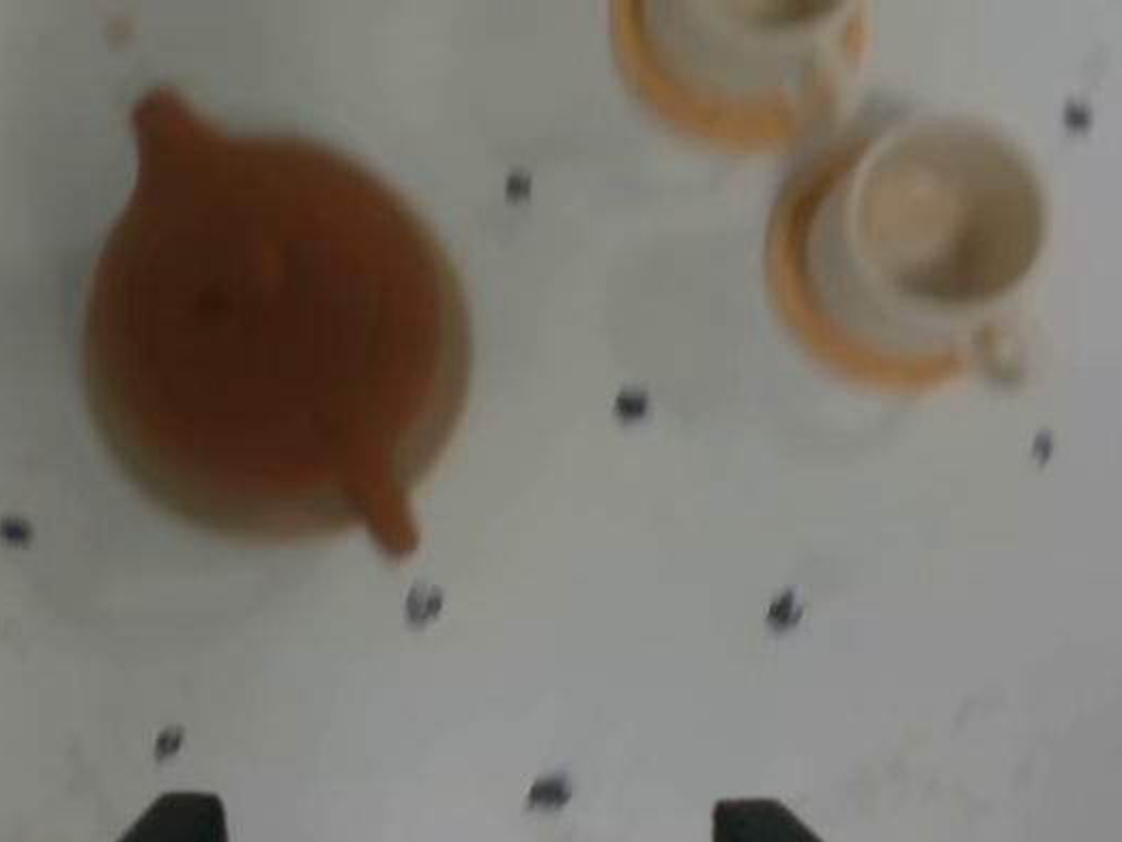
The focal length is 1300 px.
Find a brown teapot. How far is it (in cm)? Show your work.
Location: (269, 301)
Edges: (104, 256), (434, 381)
Span in pixels = √((434 − 104)² + (381 − 256)²) = 353 px
True span ≈ 8.4 cm
Depth = focal length × true span ÷ span in pixels = 1300 × 8.4 ÷ 353 = 30.9 cm
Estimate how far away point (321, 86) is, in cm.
37.5
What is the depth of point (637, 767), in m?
0.357
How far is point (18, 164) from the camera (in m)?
0.368
